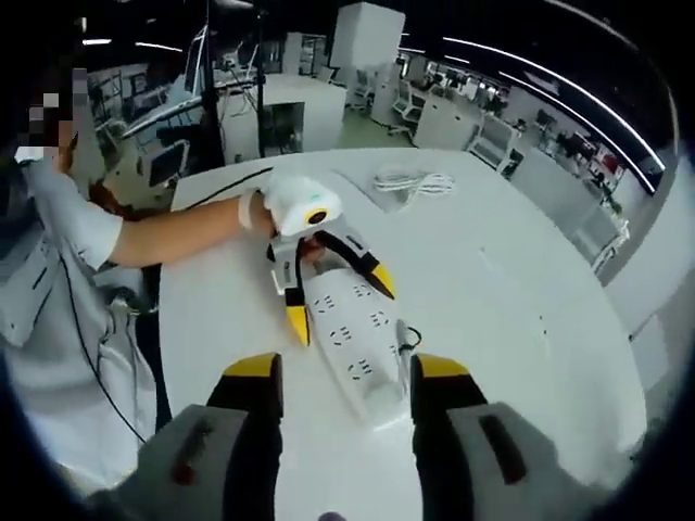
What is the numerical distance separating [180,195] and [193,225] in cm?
22.7

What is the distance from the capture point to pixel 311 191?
9.10 inches

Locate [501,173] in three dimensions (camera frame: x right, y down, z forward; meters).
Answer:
(1.550, -0.864, 1.808)

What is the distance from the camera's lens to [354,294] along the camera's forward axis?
0.291 m

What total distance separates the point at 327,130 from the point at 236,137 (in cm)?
85.2

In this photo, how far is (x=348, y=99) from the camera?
3.651 meters

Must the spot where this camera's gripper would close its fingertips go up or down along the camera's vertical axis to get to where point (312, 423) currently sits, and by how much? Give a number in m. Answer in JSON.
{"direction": "down", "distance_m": 0.131}

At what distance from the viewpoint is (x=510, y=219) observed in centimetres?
54.5

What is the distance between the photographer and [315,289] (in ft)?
0.957

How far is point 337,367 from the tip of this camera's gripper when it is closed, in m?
0.138

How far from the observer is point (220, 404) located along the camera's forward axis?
62mm

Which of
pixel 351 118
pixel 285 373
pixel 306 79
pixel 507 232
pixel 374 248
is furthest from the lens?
pixel 351 118

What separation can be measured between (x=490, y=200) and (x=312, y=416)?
0.714 meters

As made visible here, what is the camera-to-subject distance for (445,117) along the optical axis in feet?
7.074

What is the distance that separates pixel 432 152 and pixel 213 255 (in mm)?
807

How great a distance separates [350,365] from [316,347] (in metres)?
0.054

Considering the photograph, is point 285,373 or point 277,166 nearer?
point 285,373

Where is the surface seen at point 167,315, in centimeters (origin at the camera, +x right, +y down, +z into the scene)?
(-26.6, 8.4, 25.5)

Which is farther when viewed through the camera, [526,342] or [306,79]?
[306,79]

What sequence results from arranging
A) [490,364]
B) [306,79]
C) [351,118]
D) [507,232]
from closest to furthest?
[490,364] < [507,232] < [306,79] < [351,118]

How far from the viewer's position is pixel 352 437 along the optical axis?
0.200m

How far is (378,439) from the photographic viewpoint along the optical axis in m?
0.201

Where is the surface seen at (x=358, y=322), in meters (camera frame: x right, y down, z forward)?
(0.014, 0.077, 0.267)

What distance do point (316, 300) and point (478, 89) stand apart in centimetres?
542.6

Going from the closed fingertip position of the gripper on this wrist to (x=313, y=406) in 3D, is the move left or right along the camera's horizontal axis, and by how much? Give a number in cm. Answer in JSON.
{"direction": "left", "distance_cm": 5.0}

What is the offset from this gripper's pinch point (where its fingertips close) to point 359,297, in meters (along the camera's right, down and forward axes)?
(0.005, -0.005, 0.162)

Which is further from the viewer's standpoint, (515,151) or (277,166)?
(515,151)
